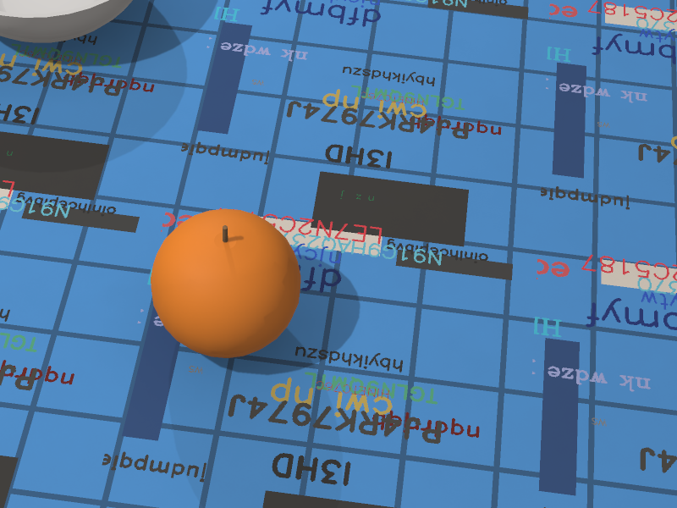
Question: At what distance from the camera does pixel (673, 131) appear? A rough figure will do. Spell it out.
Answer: Eighty-six centimetres

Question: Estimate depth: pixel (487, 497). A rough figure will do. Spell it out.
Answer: Seventy-one centimetres

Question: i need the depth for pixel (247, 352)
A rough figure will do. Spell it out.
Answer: Seventy-two centimetres

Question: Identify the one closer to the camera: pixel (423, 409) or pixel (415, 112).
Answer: Pixel (423, 409)

